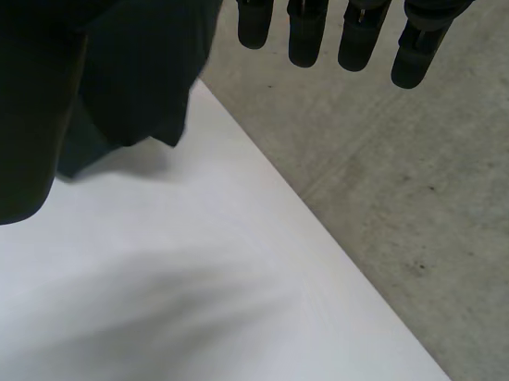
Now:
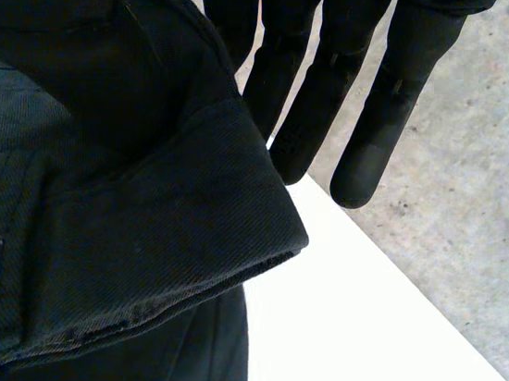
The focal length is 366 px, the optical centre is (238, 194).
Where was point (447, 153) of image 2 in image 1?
[467, 215]
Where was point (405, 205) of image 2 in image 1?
[422, 267]
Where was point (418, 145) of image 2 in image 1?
[436, 206]
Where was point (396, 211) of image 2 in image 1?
[412, 271]
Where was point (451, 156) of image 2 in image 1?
[471, 219]
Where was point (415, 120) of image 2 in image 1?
[432, 180]
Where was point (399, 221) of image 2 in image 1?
[415, 283]
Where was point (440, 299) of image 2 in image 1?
[459, 373]
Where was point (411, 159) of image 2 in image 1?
[429, 219]
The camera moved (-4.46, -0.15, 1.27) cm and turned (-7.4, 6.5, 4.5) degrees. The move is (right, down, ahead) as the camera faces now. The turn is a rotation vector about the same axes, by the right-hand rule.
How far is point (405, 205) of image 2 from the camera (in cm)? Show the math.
In image 1: (422, 267)
Lens distortion: small
Without the rotation = (422, 267) rotated by (7.4, -6.5, -4.5) degrees = (373, 204)
Shift in x = 373 - 405 = -32 px
Pixels from centre = 373 - 238 = 135 px
Depth = (focal length * move right - pixels from centre * move ahead) / shift = (366 * (-4.46) - 135 * 1.27) / (-32) = (-1632.36 - 171.45) / (-32) = -1803.81 / (-32) = 56.4 cm
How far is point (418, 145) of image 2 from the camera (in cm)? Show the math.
In image 1: (436, 206)
Lens distortion: small
Without the rotation = (436, 206) rotated by (7.4, -6.5, -4.5) degrees = (385, 146)
Shift in x = 385 - 418 = -33 px
Pixels from centre = 385 - 238 = 147 px
Depth = (focal length * move right - pixels from centre * move ahead) / shift = (366 * (-4.46) - 147 * 1.27) / (-33) = (-1632.36 - 186.69) / (-33) = -1819.05 / (-33) = 55.1 cm
